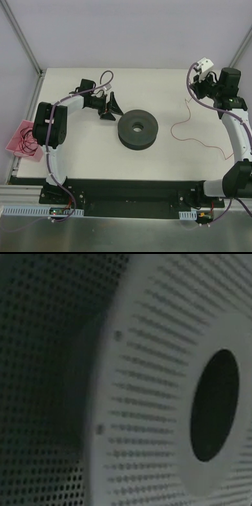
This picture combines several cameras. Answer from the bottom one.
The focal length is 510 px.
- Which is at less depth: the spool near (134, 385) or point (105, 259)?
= spool near (134, 385)
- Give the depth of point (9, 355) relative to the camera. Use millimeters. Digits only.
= 209
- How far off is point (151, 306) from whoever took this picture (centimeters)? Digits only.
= 18.3
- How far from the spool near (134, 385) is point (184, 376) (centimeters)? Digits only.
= 3.8
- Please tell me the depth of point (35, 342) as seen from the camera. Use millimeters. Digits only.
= 221
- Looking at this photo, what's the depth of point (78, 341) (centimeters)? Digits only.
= 24.6
